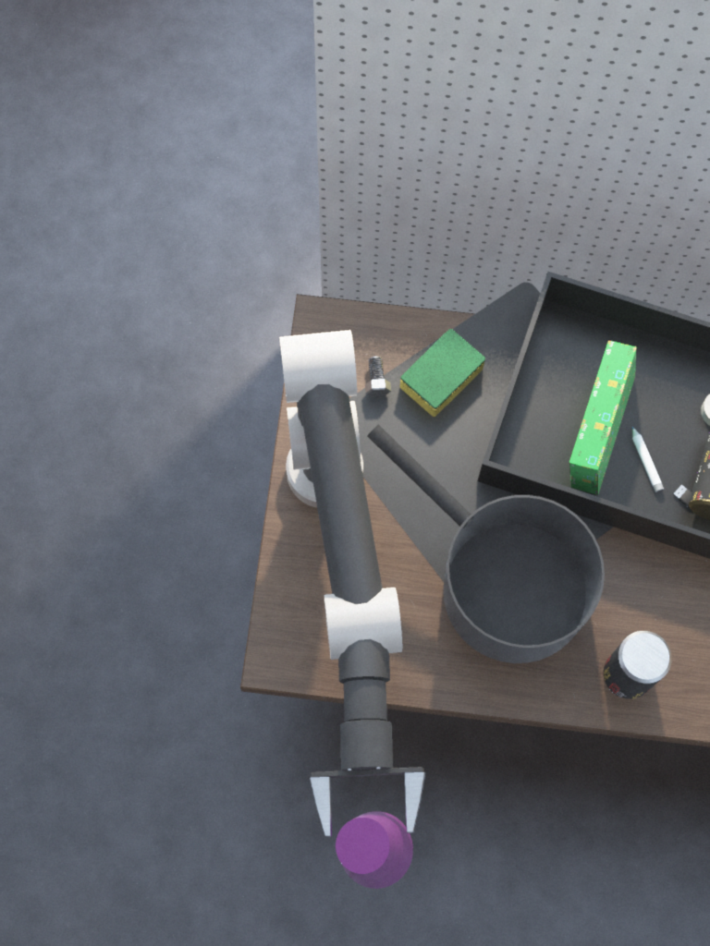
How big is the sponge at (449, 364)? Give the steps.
True size ≈ 11.1 cm
Edges: (414, 400), (470, 344)
Size in the image = √((470 - 414)² + (400 - 344)²) = 79 px
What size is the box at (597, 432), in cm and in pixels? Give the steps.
True size ≈ 20.4 cm
Edges: (580, 489), (625, 345)
Size in the image = √((625 - 580)² + (489 - 345)²) = 151 px
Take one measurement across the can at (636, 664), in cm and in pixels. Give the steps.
True size ≈ 6.3 cm
Edges: (618, 646), (655, 683)
Size in the image = √((655 - 618)² + (683 - 646)²) = 52 px
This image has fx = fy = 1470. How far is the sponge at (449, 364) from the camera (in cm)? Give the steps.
Distance = focal length × true size / size in the image = 1470 × 11.1 / 79 = 206.5 cm
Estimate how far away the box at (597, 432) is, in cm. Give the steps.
Distance = focal length × true size / size in the image = 1470 × 20.4 / 151 = 198.6 cm
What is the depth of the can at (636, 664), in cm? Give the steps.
Distance = focal length × true size / size in the image = 1470 × 6.3 / 52 = 178.1 cm
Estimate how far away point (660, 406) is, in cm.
205.8
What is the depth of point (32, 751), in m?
2.635
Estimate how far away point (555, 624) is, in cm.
195.6
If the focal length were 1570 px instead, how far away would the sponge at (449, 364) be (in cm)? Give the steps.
Distance = focal length × true size / size in the image = 1570 × 11.1 / 79 = 220.6 cm
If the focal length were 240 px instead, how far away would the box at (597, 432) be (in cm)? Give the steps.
Distance = focal length × true size / size in the image = 240 × 20.4 / 151 = 32.4 cm
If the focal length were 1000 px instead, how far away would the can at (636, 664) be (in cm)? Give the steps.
Distance = focal length × true size / size in the image = 1000 × 6.3 / 52 = 121.2 cm
